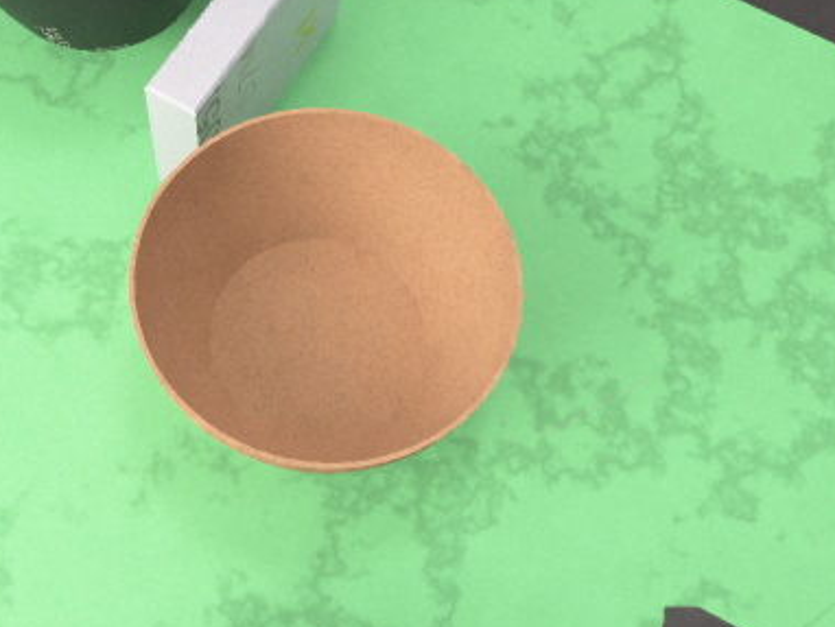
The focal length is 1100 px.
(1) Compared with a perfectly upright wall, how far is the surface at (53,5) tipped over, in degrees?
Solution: 13
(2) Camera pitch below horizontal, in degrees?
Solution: 66
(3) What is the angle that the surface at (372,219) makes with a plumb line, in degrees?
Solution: 32
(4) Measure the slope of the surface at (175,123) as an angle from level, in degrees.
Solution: 90
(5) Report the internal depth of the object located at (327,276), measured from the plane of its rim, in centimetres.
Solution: 3.6
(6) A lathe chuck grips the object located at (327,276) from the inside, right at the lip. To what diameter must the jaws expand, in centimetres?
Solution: 8.6
